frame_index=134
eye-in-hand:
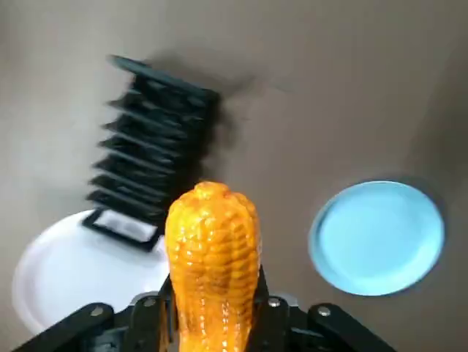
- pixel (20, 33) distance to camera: 39 centimeters
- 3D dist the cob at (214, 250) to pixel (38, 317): 33 centimeters
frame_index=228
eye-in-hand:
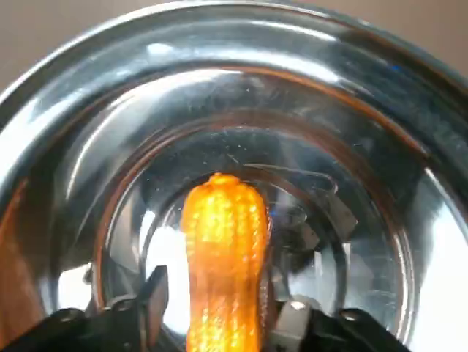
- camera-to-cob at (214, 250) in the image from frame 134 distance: 11 centimeters
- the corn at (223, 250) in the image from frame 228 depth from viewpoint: 19 centimeters
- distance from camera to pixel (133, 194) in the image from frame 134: 38 centimeters
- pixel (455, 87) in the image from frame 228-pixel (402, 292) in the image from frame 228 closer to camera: pixel (455, 87) in the image from frame 228
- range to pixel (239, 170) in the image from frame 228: 26 centimeters
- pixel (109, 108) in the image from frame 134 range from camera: 41 centimeters
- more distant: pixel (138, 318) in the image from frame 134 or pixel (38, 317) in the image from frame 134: pixel (38, 317) in the image from frame 134
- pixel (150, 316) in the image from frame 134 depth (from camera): 10 centimeters
